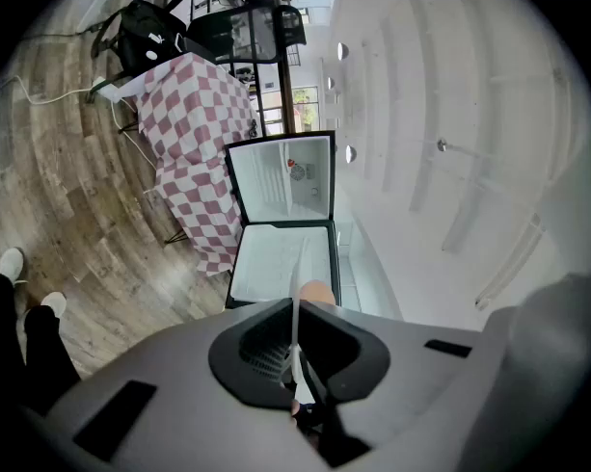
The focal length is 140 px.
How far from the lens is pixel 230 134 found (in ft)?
1.911

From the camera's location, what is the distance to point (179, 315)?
97.7 centimetres

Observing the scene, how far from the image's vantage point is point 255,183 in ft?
2.588

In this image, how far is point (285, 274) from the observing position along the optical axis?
570mm

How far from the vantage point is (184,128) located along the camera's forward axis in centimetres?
38.8

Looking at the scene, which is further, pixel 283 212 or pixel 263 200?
pixel 263 200

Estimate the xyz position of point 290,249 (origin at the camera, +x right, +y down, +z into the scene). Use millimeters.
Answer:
(-21, 60, 617)

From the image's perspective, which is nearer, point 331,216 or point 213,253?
point 331,216

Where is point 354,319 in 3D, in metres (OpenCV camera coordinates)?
(0.034, 0.048, 0.075)

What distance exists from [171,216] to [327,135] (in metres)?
1.222

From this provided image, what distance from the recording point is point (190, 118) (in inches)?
14.44

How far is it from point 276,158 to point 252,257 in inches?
20.78

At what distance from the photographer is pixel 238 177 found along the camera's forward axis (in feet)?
1.983

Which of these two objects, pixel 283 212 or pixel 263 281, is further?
pixel 283 212

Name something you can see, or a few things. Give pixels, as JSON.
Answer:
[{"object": "egg", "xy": [316, 293]}]

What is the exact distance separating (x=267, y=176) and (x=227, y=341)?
0.833 meters

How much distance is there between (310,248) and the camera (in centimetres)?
61.0

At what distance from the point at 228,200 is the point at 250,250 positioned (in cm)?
25.0
